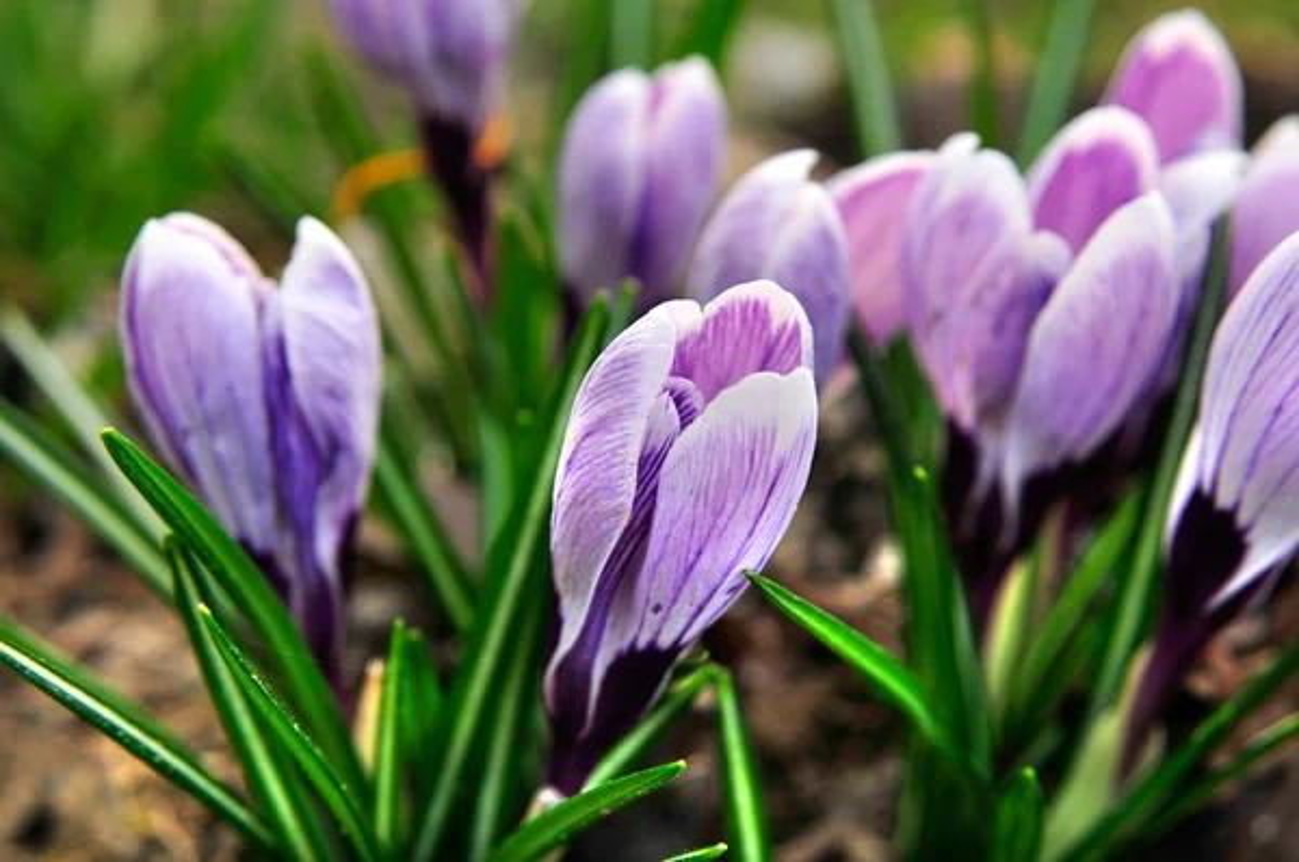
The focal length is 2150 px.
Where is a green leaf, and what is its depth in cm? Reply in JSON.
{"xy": [1161, 492], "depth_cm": 25.8}
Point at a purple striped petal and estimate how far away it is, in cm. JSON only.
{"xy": [202, 367], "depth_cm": 23.3}
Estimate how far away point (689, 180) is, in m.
0.271
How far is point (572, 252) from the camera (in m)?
0.279
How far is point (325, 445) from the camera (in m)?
0.237
